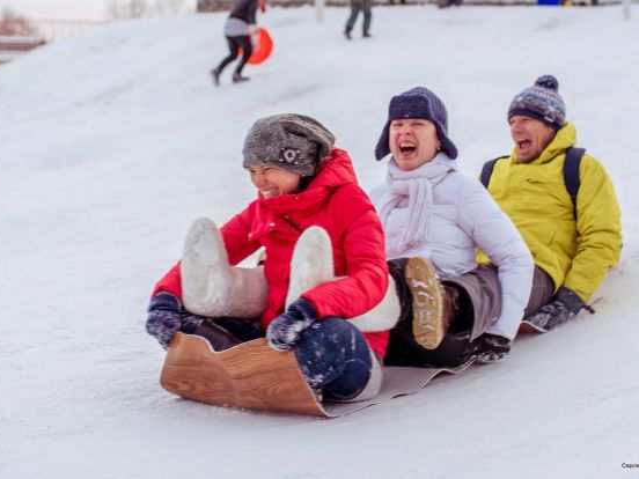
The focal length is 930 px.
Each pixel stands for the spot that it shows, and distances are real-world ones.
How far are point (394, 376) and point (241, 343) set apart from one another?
549mm

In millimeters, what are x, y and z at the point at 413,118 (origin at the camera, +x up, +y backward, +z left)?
(438, -3375, -342)

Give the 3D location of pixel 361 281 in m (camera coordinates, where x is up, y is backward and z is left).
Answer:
(-0.13, -2.76, -0.13)

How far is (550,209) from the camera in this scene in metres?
3.98

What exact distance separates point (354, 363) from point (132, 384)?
3.17 ft

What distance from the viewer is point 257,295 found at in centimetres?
313

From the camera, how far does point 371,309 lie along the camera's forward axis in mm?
2864

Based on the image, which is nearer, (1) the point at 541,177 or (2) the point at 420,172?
(2) the point at 420,172

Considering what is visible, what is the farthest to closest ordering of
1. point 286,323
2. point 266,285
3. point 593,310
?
point 593,310 → point 266,285 → point 286,323

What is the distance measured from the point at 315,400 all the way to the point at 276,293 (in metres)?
0.47

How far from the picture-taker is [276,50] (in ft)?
42.8

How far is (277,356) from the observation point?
274 cm

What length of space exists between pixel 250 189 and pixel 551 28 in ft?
22.1

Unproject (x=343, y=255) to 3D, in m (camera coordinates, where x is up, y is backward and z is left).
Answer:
(-0.05, -3.00, -0.08)

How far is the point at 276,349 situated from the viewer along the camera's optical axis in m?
2.72

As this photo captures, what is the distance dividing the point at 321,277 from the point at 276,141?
49 centimetres

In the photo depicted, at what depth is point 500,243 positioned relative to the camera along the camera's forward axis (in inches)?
132

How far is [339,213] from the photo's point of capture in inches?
117

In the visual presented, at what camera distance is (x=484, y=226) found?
335 centimetres

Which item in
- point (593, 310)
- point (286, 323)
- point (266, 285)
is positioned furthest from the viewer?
point (593, 310)

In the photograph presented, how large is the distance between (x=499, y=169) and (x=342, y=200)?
4.69 ft

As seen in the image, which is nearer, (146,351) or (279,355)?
(279,355)

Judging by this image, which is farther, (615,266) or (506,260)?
(615,266)
